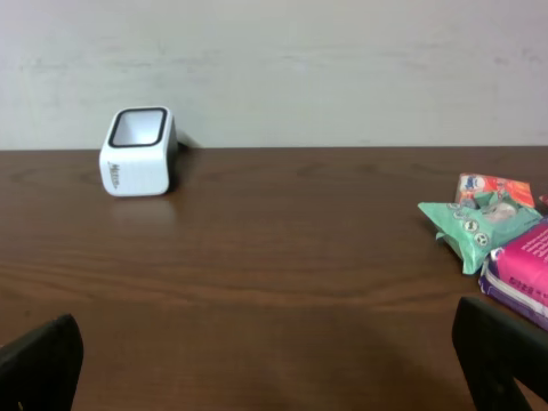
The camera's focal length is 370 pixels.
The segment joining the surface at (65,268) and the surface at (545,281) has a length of forty-two centimetres.
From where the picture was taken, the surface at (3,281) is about thirty-five centimetres away.
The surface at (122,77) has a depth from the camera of fifty-six centimetres.
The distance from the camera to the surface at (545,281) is twenty-nine centimetres.
